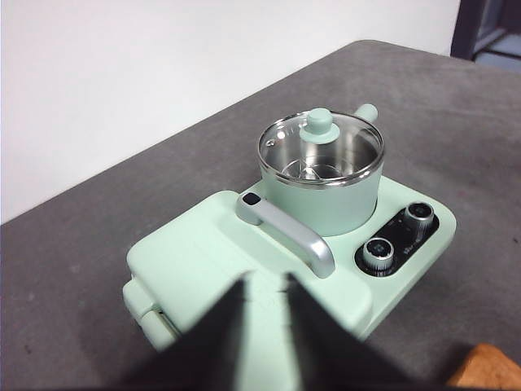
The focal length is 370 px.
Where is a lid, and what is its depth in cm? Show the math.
Position in the image: (319, 147)
Endpoints: (259, 153), (383, 141)
Size in pixels = sqrt((383 - 259)**2 + (153 - 141)**2) = 125 px
Actual size ~ 15.2 cm
Depth = focal length * actual size / size in pixels = 370 * 15.2 / 125 = 45.0 cm
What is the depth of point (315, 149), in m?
0.460
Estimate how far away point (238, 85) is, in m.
0.860
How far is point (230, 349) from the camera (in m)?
0.092
